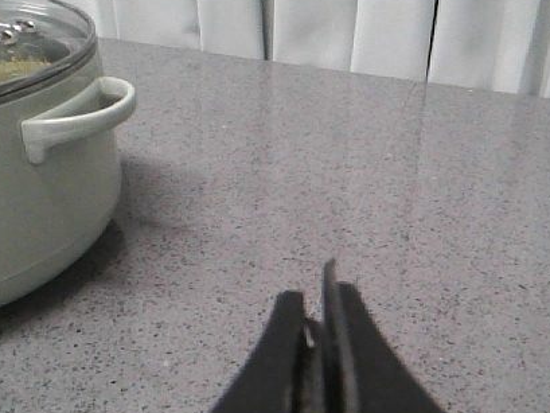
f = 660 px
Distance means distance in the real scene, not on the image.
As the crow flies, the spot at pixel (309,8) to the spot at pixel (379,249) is 397 millimeters.
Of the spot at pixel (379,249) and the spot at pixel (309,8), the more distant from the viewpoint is the spot at pixel (309,8).
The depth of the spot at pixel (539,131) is 641 millimeters.
